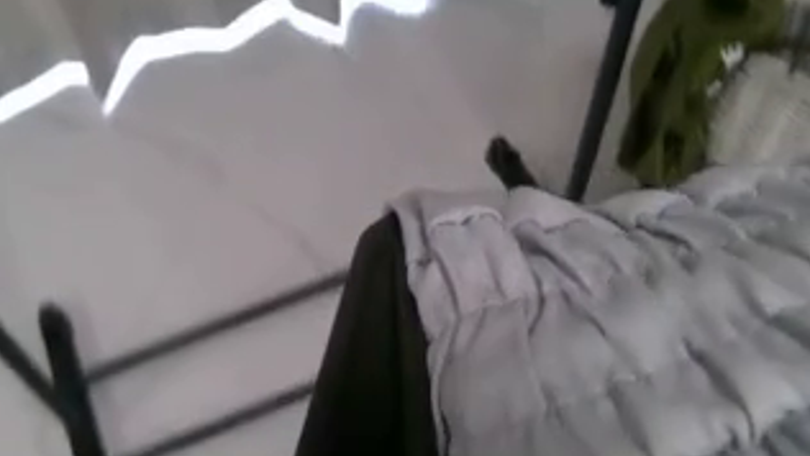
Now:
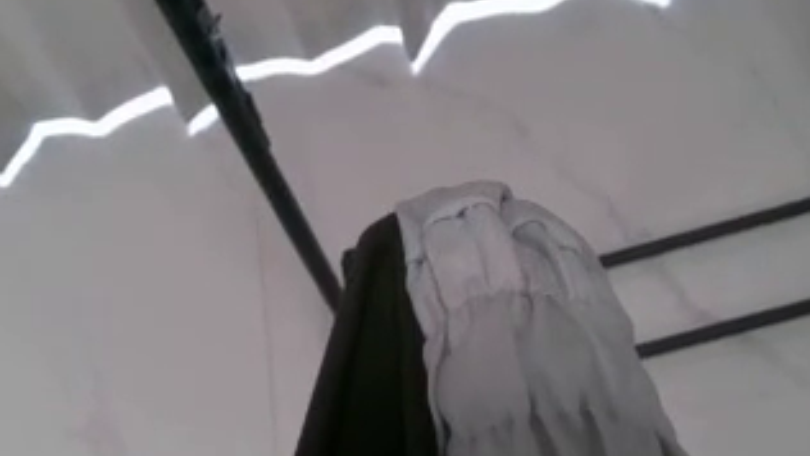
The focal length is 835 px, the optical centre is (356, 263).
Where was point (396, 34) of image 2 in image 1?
[81, 74]
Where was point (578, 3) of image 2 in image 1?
[263, 41]
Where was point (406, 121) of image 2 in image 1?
[99, 165]
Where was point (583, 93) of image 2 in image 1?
[271, 129]
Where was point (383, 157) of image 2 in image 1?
[77, 204]
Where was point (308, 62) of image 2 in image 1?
out of view
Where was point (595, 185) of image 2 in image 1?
[288, 220]
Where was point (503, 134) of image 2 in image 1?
[198, 174]
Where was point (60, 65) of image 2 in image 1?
out of view
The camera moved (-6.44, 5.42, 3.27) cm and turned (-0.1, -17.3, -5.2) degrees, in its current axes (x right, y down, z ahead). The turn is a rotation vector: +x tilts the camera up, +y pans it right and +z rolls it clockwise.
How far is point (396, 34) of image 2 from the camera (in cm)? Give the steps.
Match in image 1: (81, 74)
Lens distortion: small
Corrected for the turn = (81, 74) rotated by (0.1, 17.3, 5.2) degrees = (359, 70)
Parallax in x = 359 - 396 = -37 px
Pixels from centre = 359 - 356 = 3 px
Depth = (focal length × move right - pixels from centre × move ahead) / parallax = (835 × (-6.44) - 3 × 3.27) / (-37) = (-5377.4 - 9.81) / (-37) = -5387.21 / (-37) = 145.6 cm
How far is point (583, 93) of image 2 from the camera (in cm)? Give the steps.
Match in image 1: (271, 129)
Lens distortion: small
Corrected for the turn = (271, 129) rotated by (0.1, 17.3, 5.2) degrees = (538, 130)
Parallax in x = 538 - 583 = -45 px
Pixels from centre = 538 - 356 = 182 px
Depth = (focal length × move right - pixels from centre × move ahead) / parallax = (835 × (-6.44) - 182 × 3.27) / (-45) = (-5377.4 - 595.14) / (-45) = -5972.54 / (-45) = 132.7 cm
